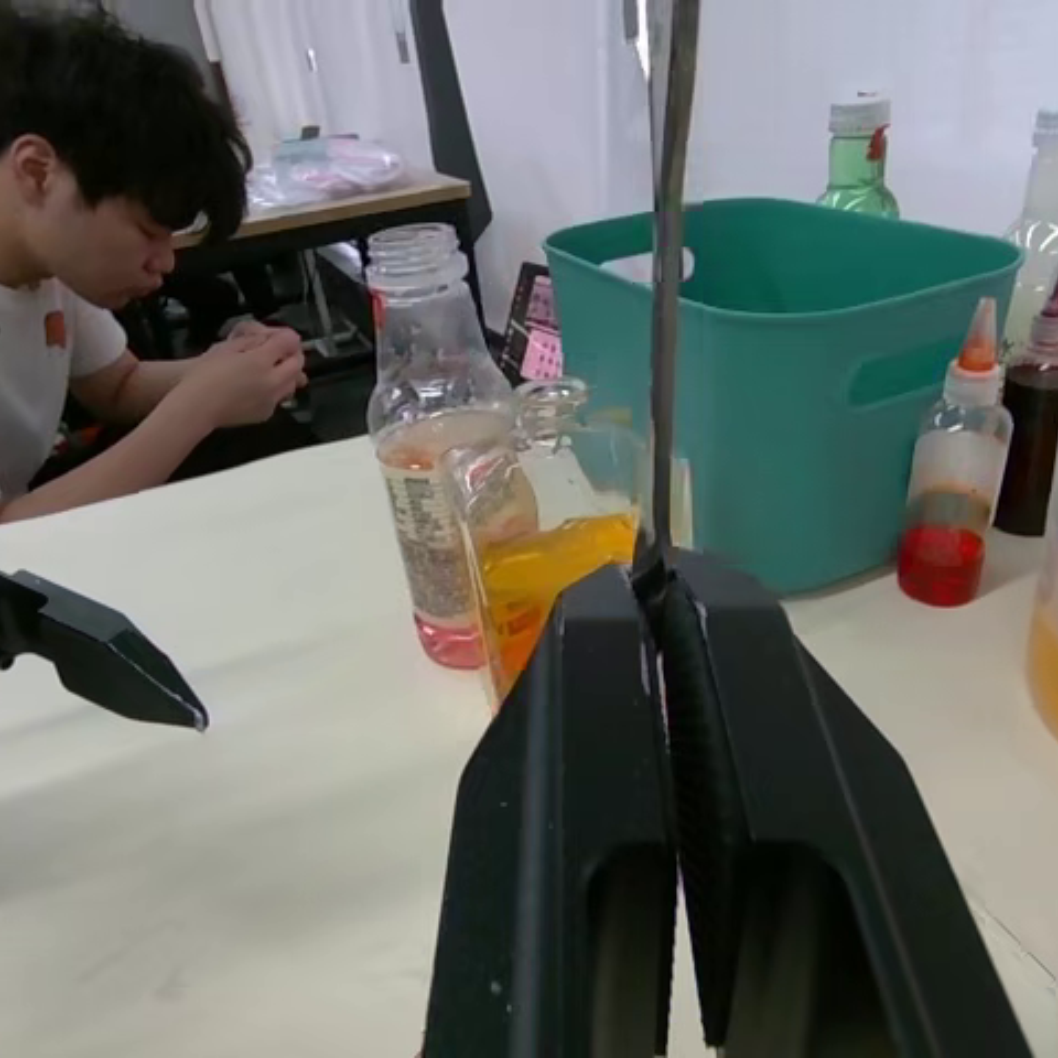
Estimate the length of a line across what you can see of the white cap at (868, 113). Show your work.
Actual size ~ 4.0 cm
Endpoints: (832, 113), (889, 113)
Apparent size = 889 - 832 = 57 px
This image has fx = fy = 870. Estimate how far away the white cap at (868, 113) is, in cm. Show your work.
Distance from the camera = focal length * actual size / apparent size = 870 * 4.0 / 57 = 61.1 cm
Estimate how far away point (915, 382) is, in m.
0.40
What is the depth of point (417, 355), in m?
0.36
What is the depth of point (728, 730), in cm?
6.5
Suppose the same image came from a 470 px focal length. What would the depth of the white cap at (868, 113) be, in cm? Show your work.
Distance from the camera = focal length * actual size / apparent size = 470 * 4.0 / 57 = 33.0 cm
